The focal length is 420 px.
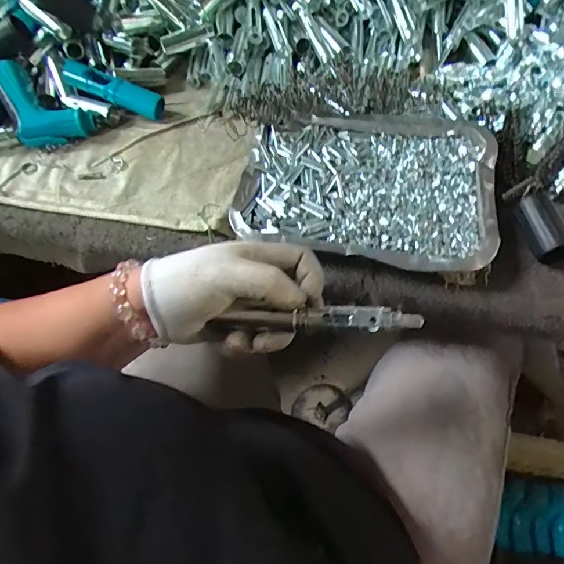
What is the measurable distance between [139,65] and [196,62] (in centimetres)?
7.6

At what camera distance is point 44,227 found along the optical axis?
44.9cm

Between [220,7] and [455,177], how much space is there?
0.384m

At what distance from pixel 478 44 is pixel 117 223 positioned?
1.721 feet

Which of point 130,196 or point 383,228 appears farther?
point 130,196

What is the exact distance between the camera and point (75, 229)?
441 mm

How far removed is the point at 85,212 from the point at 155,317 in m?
0.223

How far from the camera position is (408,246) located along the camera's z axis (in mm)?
399

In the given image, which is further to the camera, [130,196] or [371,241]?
[130,196]

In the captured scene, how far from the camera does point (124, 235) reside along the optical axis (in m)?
0.438

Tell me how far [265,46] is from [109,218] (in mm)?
312

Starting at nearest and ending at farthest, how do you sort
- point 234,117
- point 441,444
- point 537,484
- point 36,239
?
1. point 441,444
2. point 36,239
3. point 234,117
4. point 537,484

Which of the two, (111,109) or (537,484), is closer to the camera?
(111,109)

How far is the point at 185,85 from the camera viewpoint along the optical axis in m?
0.556

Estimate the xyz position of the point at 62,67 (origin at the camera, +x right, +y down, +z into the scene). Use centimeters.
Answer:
(-26.8, -26.1, 51.1)

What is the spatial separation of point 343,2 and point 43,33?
1.282ft

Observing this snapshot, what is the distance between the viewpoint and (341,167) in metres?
0.450

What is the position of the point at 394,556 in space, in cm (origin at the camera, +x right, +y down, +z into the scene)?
(8.9, 21.6, 33.0)

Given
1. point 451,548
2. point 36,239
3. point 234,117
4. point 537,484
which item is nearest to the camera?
point 451,548

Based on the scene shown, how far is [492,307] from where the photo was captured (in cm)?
38.2

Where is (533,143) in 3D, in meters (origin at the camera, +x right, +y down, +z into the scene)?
(0.272, -0.150, 0.454)

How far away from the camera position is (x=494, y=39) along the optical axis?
22.19 inches

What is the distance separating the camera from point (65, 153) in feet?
1.629
